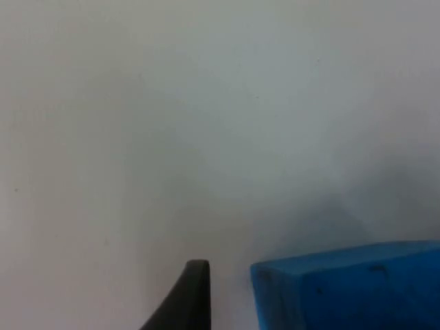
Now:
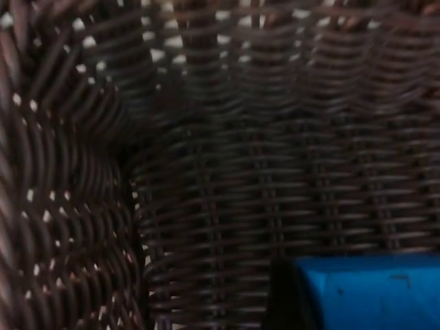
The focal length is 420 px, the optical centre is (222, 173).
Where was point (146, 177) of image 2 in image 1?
out of view
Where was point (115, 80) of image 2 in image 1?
out of view
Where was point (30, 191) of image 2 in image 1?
out of view
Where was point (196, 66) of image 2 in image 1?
out of view
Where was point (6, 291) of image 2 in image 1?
out of view
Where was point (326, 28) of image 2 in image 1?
out of view
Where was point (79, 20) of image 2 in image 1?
out of view
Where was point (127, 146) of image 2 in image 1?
out of view
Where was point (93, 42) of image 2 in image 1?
out of view
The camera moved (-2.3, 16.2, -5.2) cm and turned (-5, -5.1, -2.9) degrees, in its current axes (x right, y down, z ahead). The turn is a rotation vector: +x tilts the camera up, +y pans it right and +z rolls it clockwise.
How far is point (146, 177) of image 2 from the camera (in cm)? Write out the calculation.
In image 1: out of view, so can't triangulate
Depth ≈ 15.7 cm
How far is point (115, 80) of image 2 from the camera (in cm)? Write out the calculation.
In image 1: out of view, so can't triangulate
Depth ≈ 13.3 cm
